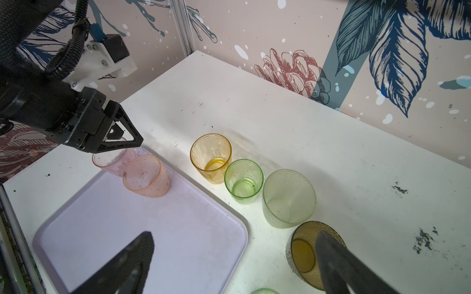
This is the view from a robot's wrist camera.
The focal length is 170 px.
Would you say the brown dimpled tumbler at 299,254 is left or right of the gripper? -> Should be right.
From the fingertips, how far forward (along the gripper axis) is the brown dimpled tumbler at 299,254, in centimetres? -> I'd say 12.2 centimetres.
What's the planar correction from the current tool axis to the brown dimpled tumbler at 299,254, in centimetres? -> Go 12.0 centimetres right and 21.7 centimetres down.
